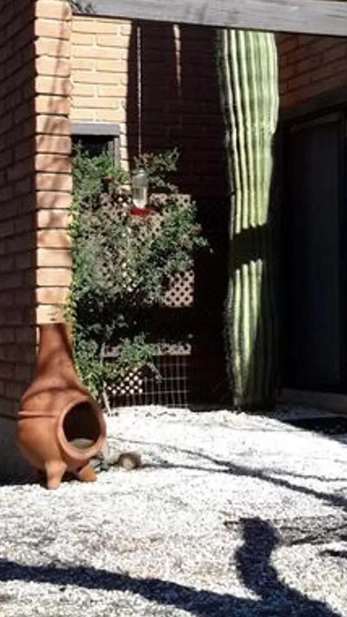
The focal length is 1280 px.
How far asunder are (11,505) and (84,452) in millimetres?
589

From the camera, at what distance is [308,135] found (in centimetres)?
995

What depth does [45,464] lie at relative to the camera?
20.8ft

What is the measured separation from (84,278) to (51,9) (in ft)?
9.60

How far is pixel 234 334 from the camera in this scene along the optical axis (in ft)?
30.6

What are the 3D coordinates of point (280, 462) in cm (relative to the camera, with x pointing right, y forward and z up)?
(58, 703, -84)

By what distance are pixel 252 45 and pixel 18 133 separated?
118 inches

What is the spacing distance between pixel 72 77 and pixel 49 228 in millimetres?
4123

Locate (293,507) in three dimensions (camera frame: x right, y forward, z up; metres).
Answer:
(0.54, 5.78, -0.89)

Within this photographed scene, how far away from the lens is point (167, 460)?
7.17m

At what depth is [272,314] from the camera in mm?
9400

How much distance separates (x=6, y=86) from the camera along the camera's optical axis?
7.27 metres

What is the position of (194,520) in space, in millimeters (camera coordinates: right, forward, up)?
(92, 5484, -901)

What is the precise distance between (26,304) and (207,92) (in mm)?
4622

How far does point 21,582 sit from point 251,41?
5807 millimetres

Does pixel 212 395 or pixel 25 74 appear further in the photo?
pixel 212 395

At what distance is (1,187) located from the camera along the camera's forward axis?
7417mm

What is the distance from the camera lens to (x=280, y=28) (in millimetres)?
5780

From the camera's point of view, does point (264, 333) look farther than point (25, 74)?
Yes

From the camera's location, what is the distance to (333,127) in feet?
31.3

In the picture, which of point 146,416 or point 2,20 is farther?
point 146,416
